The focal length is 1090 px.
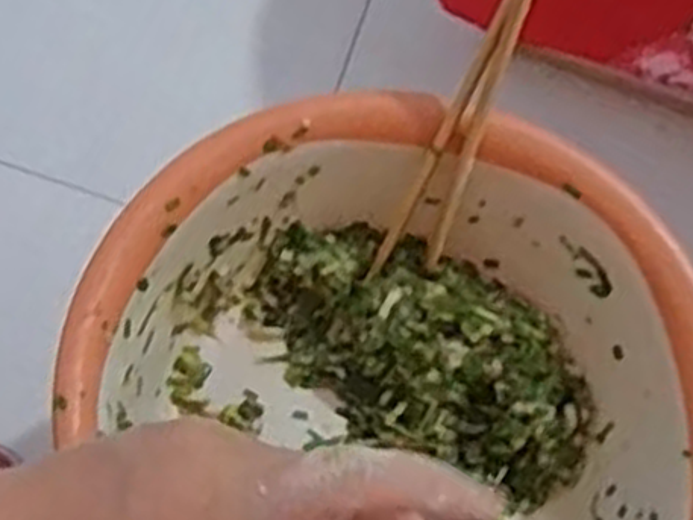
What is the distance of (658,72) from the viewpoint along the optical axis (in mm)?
950

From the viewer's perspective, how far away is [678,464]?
50.5 cm

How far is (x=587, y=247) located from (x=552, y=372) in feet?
0.212

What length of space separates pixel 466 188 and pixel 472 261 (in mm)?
47

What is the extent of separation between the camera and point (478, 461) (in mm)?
573

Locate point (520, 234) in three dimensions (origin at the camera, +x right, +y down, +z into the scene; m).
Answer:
(0.084, -0.011, 0.565)

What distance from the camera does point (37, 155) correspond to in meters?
0.920

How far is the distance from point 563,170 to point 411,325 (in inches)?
3.89

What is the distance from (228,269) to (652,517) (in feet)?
0.760

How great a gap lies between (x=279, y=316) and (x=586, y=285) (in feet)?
0.504

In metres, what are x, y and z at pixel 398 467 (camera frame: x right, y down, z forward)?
(0.013, 0.052, 0.274)

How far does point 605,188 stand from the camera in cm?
52.4

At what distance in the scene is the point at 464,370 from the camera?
55.3 cm

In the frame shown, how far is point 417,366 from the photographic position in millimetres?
540

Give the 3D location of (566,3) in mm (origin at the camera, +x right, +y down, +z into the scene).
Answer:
(163, -193, 897)

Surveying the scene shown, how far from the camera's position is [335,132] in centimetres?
52.1

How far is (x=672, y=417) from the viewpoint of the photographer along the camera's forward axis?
0.513 m
